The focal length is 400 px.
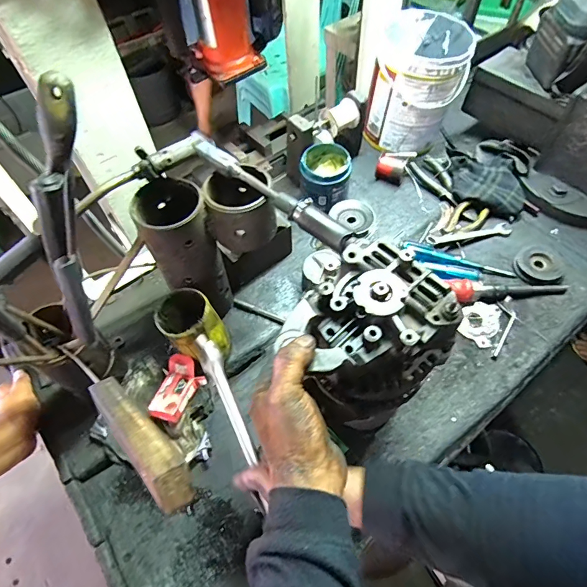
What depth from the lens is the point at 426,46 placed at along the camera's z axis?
810 mm

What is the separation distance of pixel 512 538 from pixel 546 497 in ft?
0.134

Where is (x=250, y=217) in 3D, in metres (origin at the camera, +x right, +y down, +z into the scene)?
(-0.054, -0.094, 0.498)

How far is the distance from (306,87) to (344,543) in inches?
48.96

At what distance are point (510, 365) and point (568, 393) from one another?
3.335ft

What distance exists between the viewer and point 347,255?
38.6 cm

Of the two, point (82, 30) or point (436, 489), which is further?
point (82, 30)

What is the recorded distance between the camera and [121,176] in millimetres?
487

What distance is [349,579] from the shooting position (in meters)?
0.260

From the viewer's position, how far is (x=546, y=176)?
758 millimetres

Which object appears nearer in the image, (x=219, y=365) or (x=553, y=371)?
(x=219, y=365)

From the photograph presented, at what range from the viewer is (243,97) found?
182.5cm

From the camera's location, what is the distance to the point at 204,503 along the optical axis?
0.531 meters

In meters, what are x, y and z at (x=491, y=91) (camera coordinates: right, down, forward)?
(0.389, -0.396, 0.790)

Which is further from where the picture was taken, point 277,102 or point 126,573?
point 277,102

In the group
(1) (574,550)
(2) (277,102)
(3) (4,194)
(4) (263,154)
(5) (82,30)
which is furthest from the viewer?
(2) (277,102)

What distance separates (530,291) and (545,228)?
0.516 ft

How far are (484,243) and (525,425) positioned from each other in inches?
36.80

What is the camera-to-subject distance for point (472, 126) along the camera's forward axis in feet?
2.878

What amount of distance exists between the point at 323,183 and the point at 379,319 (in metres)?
0.433

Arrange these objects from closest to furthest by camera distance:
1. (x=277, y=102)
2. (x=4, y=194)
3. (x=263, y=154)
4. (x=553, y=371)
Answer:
(x=4, y=194), (x=263, y=154), (x=553, y=371), (x=277, y=102)

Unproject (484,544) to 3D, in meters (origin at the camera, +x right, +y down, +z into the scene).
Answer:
(0.147, 0.193, 0.310)

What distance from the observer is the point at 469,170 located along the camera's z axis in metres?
0.763
